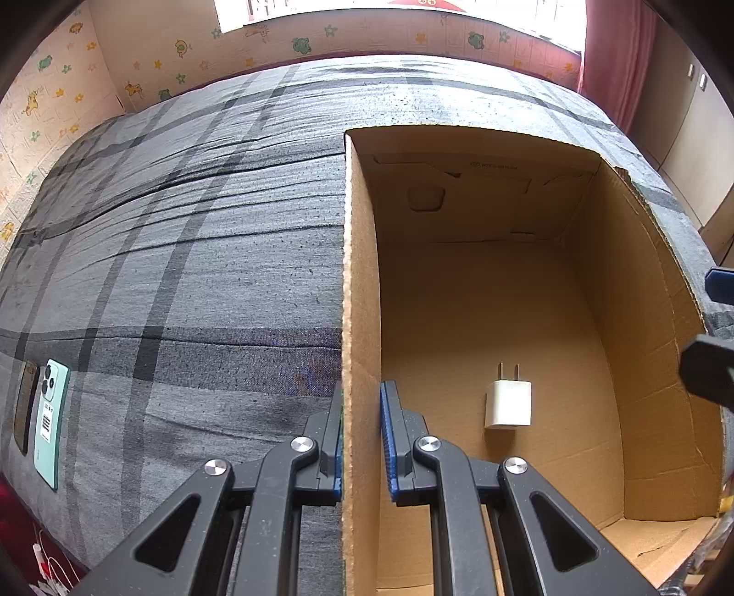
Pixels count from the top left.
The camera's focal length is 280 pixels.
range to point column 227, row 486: 6 centimeters
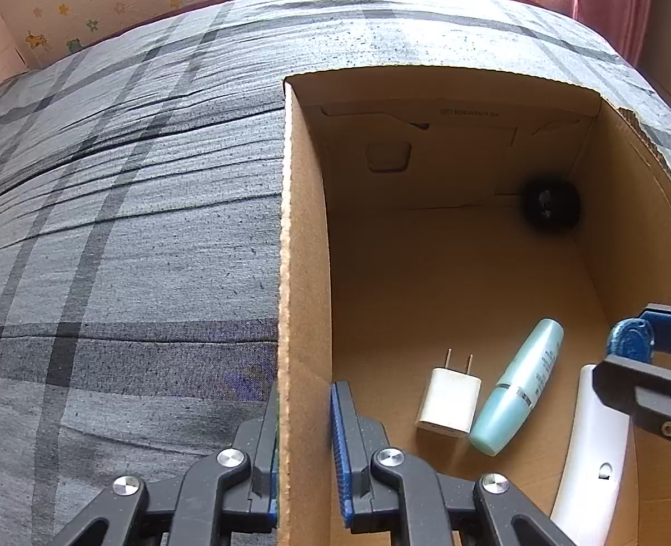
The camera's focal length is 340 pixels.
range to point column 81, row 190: 30 centimeters
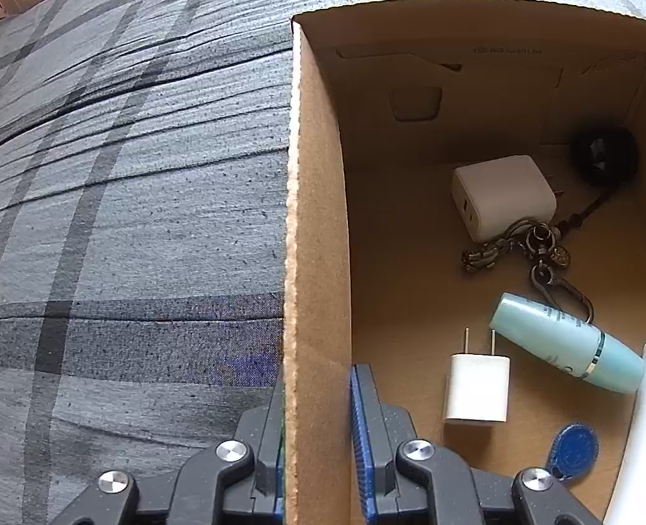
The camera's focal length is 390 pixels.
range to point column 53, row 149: 33 centimeters
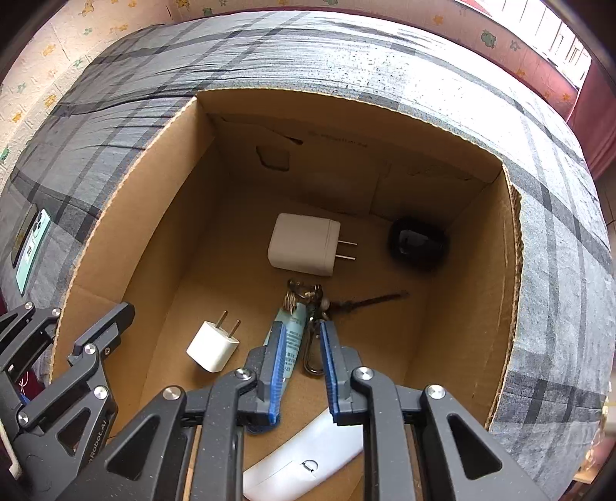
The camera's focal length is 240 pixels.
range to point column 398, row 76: 28 centimeters
